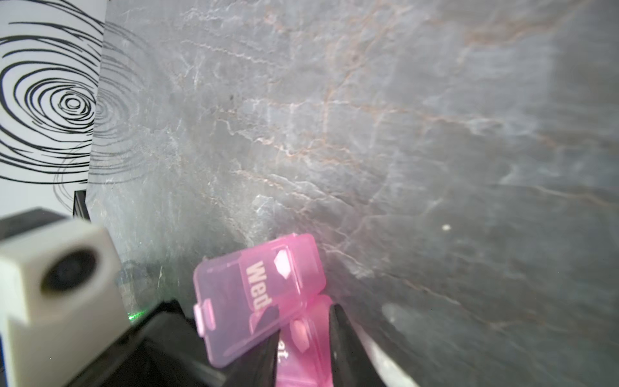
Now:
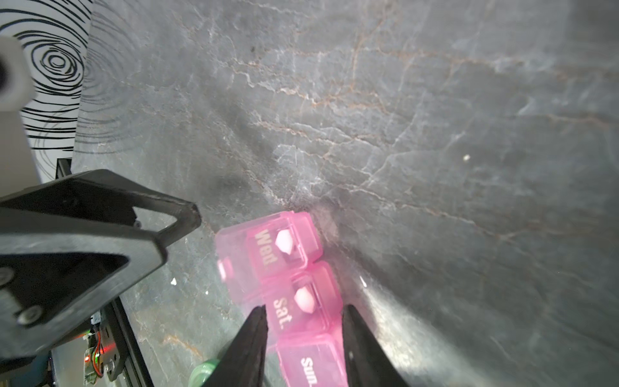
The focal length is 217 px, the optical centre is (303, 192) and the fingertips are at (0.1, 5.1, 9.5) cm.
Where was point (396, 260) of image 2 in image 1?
[377, 335]
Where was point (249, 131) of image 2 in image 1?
[230, 179]
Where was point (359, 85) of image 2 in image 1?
[330, 139]
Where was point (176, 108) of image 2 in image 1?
[168, 151]
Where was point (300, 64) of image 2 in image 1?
[274, 114]
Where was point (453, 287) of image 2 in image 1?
[441, 377]
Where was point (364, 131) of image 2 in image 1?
[337, 188]
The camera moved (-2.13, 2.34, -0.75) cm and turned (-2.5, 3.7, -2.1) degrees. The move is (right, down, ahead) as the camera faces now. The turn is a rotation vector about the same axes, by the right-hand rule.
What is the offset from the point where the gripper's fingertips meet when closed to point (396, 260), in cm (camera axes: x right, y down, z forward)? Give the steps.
Match in image 1: (377, 335)
Lens distortion: small
Without the rotation = (377, 335) rotated by (2.5, -3.7, 2.1) degrees = (355, 322)
Disparity in y = 322 - 260 = 62 px
Pixels from centre = 322 - 192 = 130 px
Depth = (focal length * move down - pixels from centre * move ahead) / disparity = (217 * 2.34 - 130 * (-0.75)) / 62 = (507.78 - (-97.5)) / 62 = 605.28 / 62 = 9.8 cm
Right of the camera ≈ 4.2 cm
Down from the camera ≈ 2.9 cm
Offset = (right, down, depth) - fingertips = (4.2, 2.9, 9.8) - (0.1, 5.1, 9.5) = (4.1, -2.2, 0.3) cm
Is that point where the fingertips would close? no
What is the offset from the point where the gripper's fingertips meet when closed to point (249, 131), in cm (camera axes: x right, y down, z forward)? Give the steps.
Match in image 1: (230, 179)
Lens distortion: small
Without the rotation = (230, 179) rotated by (2.5, -3.7, 2.1) degrees = (214, 166)
Disparity in x = 214 - 249 = -35 px
Pixels from centre = 214 - 303 = -89 px
Depth = (focal length * move right - pixels from centre * move ahead) / disparity = (217 * (-2.13) - (-89) * (-0.75)) / (-35) = (-462.21 - 66.75) / (-35) = -528.96 / (-35) = 15.1 cm
Right of the camera ≈ -3.8 cm
Down from the camera ≈ -4.0 cm
Offset = (right, down, depth) - fingertips = (-3.8, -4.0, 15.1) - (0.1, 5.1, 9.5) = (-3.9, -9.1, 5.6) cm
Is that point where the fingertips would close? no
